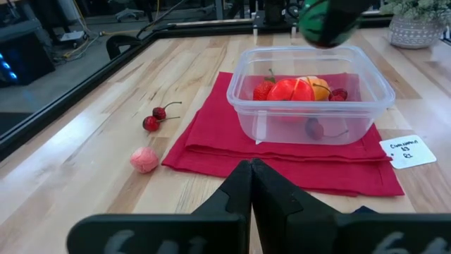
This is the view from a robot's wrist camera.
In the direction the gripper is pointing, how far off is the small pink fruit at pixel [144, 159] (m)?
0.136 m
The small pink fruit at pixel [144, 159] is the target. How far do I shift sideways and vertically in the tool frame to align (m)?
Left: 0.105 m, then down: 0.066 m
